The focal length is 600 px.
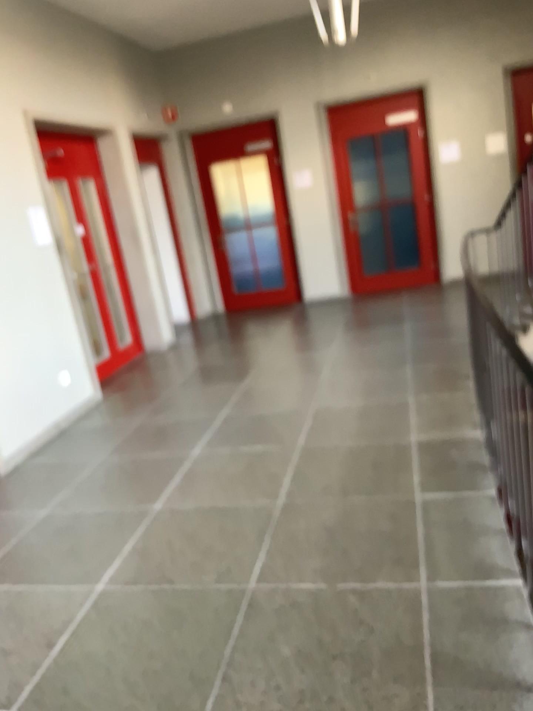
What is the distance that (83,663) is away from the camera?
7.19 feet

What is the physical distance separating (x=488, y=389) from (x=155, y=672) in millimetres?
1811

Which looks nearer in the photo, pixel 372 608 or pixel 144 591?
pixel 372 608

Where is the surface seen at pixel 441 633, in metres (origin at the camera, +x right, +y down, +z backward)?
(0.59, 0.96, -2.06)

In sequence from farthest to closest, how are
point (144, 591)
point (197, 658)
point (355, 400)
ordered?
1. point (355, 400)
2. point (144, 591)
3. point (197, 658)

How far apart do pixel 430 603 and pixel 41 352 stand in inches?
141

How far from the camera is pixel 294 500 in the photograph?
3.10 meters

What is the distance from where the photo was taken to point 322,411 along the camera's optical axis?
4.20 metres

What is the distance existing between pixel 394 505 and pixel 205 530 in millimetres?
920

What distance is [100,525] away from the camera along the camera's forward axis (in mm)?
3152

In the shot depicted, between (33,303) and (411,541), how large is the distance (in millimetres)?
3451

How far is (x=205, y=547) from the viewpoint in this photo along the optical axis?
2799 mm

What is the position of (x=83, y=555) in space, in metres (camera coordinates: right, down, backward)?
(-0.88, 0.97, -2.89)

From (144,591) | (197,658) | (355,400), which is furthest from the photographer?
(355,400)

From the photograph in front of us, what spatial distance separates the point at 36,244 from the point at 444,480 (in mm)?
3599

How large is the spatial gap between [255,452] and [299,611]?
4.94 feet

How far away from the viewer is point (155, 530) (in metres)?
3.01

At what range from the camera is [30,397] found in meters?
4.52

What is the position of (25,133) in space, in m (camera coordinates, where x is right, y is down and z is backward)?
(-1.91, -1.73, -4.75)

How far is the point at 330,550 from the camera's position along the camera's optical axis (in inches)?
103

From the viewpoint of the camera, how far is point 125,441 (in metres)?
4.28

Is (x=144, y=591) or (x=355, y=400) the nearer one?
(x=144, y=591)
